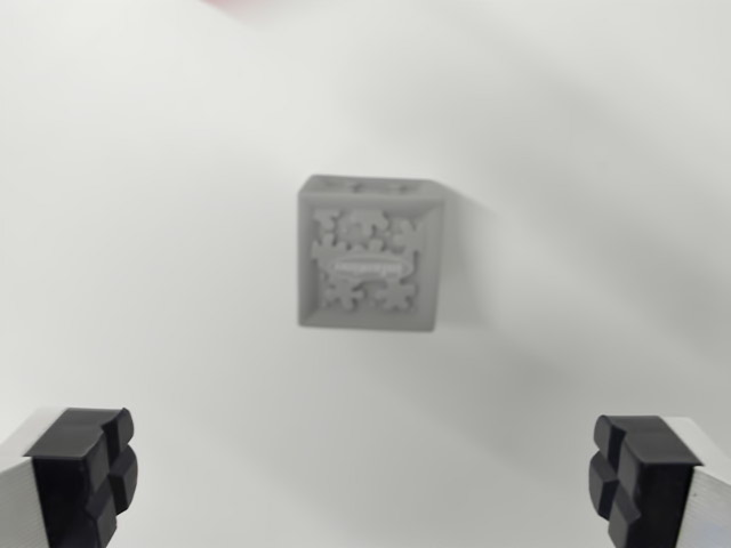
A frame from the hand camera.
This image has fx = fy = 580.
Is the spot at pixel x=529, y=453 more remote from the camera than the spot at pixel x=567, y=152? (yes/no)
yes
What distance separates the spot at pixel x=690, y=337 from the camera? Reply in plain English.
The camera's distance to the spot at pixel x=690, y=337 comes out to 10.9 in.
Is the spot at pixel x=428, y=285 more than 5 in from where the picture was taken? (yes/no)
yes
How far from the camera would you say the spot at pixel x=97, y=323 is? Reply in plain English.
The range from the camera to the spot at pixel x=97, y=323 is 10.8 in.
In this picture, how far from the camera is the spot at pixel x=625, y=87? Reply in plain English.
In camera coordinates, the spot at pixel x=625, y=87 has a depth of 9.7 in.
